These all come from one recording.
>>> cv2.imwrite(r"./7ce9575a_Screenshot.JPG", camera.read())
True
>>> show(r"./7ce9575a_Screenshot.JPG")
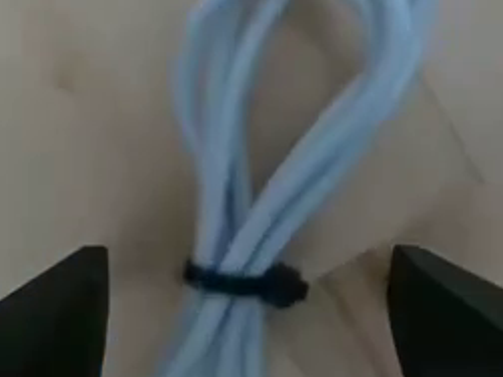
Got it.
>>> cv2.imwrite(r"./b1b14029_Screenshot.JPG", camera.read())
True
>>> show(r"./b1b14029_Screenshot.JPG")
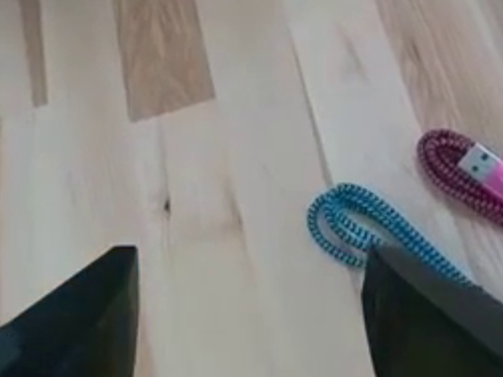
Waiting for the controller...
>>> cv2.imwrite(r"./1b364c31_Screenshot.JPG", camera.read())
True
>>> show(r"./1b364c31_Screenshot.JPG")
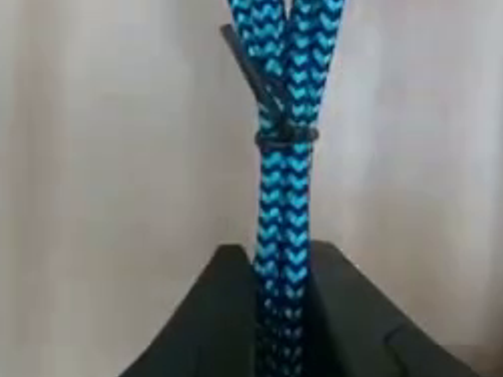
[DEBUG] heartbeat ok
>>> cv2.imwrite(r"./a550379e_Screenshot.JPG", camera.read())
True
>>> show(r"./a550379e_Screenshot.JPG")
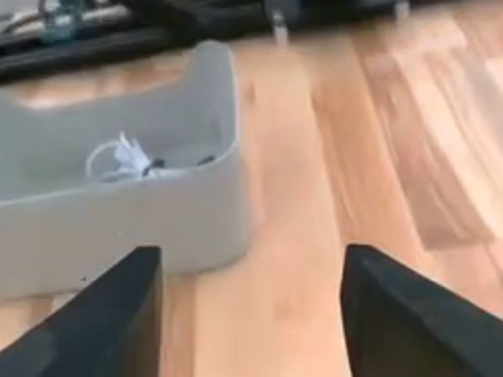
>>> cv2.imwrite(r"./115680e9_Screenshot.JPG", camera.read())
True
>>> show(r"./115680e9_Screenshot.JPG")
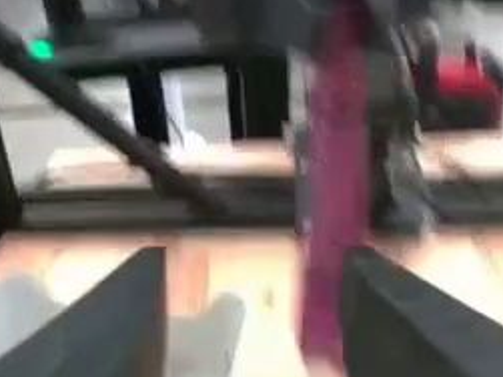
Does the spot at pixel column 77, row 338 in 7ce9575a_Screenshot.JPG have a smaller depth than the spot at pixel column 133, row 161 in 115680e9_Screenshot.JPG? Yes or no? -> Yes.
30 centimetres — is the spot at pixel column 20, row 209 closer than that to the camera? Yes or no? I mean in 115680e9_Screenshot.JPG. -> No.
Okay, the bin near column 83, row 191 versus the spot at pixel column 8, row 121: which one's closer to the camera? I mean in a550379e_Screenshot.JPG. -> The bin near column 83, row 191.
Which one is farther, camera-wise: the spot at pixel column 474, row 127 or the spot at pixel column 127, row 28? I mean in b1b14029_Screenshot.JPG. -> The spot at pixel column 127, row 28.
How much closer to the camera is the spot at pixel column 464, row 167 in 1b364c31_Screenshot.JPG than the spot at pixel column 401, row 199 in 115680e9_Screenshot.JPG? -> 51.3 centimetres.
